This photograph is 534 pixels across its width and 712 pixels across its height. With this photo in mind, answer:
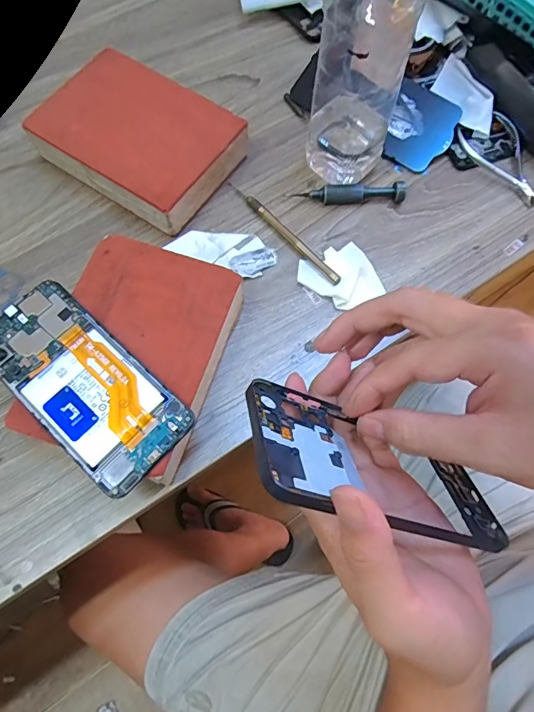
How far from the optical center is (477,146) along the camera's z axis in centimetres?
42.7

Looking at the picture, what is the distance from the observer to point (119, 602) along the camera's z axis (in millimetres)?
512

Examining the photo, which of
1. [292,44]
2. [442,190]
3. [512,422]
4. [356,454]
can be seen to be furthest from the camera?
[292,44]

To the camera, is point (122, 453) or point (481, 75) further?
point (481, 75)

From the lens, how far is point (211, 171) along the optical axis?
38.8 centimetres

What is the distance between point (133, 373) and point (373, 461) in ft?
0.550

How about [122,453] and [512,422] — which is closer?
[512,422]

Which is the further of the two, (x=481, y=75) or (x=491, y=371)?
(x=481, y=75)

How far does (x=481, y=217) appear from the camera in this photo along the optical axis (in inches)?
15.86

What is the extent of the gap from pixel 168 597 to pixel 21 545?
0.261m

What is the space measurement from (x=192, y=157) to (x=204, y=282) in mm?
120

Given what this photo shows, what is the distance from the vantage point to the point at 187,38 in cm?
47.7

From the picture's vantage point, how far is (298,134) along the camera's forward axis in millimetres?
432

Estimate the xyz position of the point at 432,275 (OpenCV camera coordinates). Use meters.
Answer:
(0.142, -0.069, 0.384)

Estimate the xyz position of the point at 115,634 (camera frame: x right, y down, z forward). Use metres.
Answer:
(-0.168, 0.309, 0.498)

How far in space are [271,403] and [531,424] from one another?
0.124 metres

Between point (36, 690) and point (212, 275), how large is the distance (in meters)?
1.001

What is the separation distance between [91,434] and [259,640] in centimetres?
31.1

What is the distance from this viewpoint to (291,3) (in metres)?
0.466

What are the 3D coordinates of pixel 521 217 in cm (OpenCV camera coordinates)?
(22.8, -12.4, 40.2)

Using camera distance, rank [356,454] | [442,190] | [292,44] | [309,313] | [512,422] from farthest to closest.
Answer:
1. [292,44]
2. [442,190]
3. [309,313]
4. [356,454]
5. [512,422]

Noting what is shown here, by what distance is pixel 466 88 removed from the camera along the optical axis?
0.436 m

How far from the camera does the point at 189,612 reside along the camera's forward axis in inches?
18.79
